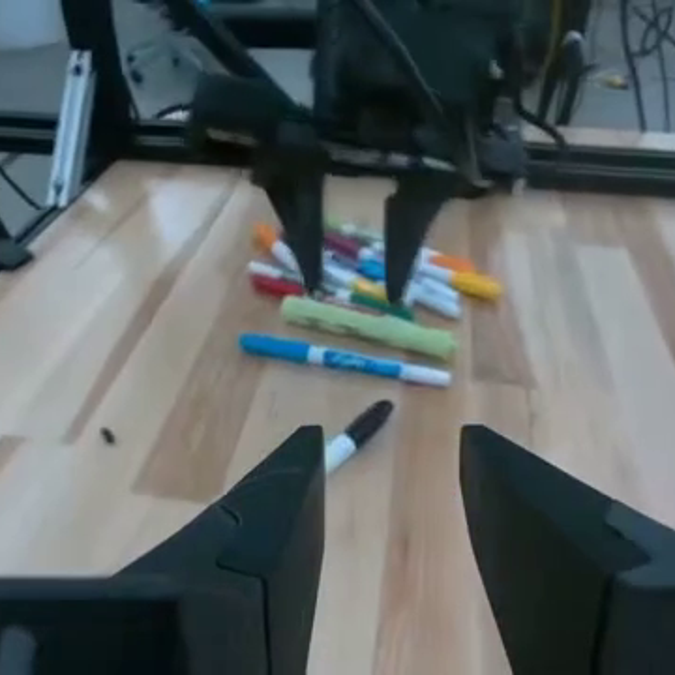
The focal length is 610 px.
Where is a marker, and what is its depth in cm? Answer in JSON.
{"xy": [267, 345], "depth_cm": 39.2}
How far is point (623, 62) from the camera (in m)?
3.47
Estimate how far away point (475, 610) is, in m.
0.27
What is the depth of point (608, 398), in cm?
37.0
